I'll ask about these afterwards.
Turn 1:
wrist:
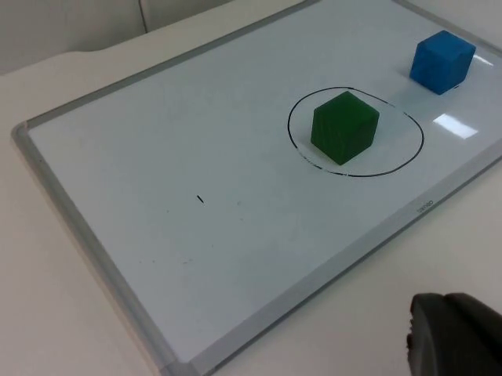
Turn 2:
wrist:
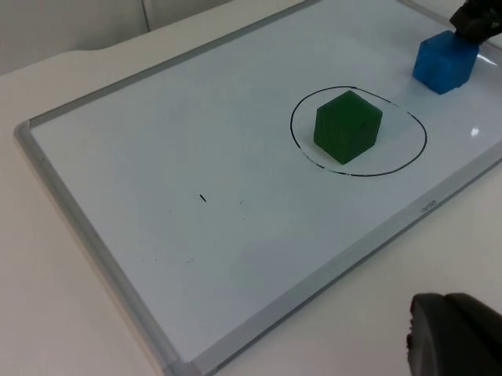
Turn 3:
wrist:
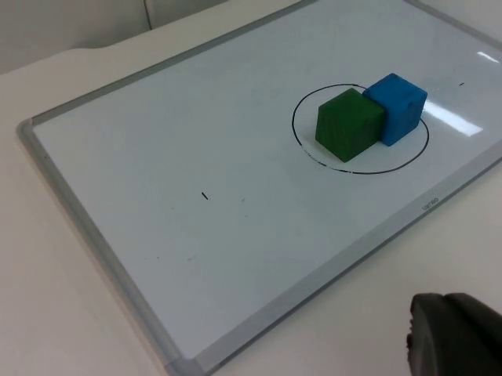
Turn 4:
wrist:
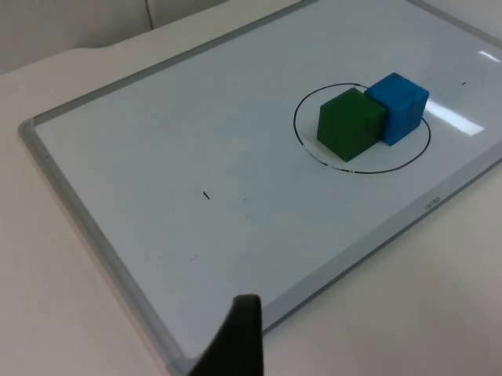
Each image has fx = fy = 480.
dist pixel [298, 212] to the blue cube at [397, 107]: 6.1 in
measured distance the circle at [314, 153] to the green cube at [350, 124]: 2.3 in
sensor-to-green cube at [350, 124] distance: 19.6 in
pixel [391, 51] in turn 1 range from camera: 26.4 in
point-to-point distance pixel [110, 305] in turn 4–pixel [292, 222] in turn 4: 7.3 in
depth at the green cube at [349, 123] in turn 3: 19.6 in
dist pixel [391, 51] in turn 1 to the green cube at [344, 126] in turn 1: 9.3 in
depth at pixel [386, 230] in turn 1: 18.5 in
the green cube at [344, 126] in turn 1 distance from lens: 19.6 in
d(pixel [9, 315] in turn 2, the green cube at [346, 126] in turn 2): 14.3 in
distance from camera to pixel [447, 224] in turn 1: 18.7 in
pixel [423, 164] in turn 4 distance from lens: 20.5 in
